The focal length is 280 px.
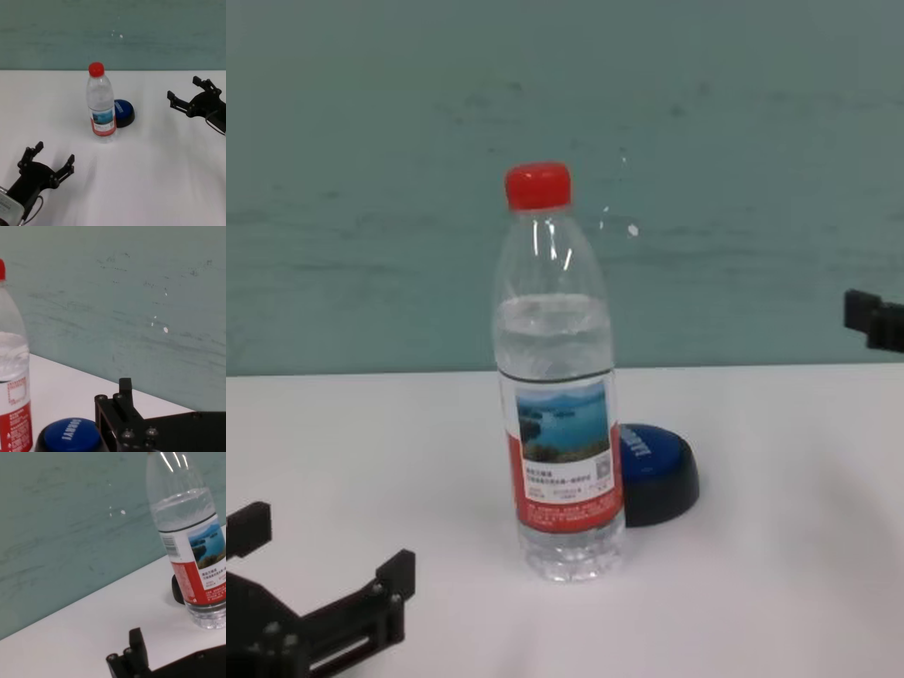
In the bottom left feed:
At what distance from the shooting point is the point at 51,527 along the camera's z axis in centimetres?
52.8

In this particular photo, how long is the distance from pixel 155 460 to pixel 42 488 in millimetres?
289

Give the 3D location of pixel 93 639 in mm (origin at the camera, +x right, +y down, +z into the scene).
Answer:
(-27, 106, 400)

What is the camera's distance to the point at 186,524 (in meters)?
0.271

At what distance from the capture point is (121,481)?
1.822 ft

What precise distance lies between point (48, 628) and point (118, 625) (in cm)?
14.6

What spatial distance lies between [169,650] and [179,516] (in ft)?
0.487

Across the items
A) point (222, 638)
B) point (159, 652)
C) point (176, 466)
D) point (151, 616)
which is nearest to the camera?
point (176, 466)

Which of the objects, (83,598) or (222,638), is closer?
(222,638)

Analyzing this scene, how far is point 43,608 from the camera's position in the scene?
1.797 feet

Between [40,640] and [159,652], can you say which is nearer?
[159,652]

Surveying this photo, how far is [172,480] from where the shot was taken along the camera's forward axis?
27.1cm

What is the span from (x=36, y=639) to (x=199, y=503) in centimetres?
34.5

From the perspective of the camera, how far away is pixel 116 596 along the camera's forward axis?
1.677 ft

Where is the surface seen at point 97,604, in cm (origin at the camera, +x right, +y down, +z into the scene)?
(-2.8, 7.2, 51.0)

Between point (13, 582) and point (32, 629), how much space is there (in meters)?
0.092

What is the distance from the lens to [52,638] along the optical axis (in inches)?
17.92

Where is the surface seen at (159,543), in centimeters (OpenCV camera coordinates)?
(10.0, -4.5, 60.5)

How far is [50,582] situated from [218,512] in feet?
1.320

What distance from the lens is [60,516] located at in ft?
1.739

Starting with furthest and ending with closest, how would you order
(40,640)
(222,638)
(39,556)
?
(39,556), (40,640), (222,638)

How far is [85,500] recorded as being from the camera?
539mm

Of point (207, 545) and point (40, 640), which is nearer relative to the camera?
point (207, 545)
